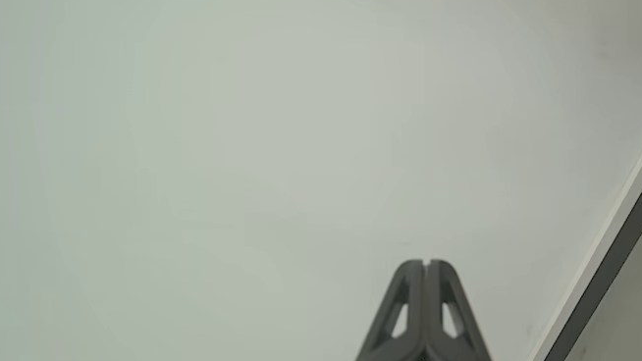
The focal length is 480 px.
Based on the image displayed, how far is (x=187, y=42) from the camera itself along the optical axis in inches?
25.29

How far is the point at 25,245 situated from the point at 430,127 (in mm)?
618

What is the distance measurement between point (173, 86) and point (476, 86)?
381 millimetres

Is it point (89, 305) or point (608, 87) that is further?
point (89, 305)

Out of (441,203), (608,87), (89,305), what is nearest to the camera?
(608,87)

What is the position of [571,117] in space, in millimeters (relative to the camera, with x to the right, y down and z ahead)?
(337, -91, 615)

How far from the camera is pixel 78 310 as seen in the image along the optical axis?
845 mm

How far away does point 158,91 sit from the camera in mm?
673

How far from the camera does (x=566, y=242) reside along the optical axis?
694mm

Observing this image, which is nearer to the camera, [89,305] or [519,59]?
[519,59]

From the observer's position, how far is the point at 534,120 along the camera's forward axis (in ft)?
2.043

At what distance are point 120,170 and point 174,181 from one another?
6.9 centimetres

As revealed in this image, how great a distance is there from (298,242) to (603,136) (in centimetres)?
47.1

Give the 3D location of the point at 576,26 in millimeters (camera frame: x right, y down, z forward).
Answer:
(313, -195, 569)

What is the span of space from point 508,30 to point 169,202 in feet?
1.686

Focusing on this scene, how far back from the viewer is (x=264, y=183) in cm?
71.2

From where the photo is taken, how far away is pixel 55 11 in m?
0.645

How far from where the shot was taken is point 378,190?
27.42 inches

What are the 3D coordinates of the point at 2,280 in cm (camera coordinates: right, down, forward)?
(-48.2, 15.7, 82.9)

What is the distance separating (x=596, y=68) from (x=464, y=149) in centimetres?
20.1

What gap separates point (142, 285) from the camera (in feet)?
2.667

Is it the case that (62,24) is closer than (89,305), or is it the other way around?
(62,24)

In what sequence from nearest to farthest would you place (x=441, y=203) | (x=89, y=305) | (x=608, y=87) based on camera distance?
(x=608, y=87)
(x=441, y=203)
(x=89, y=305)
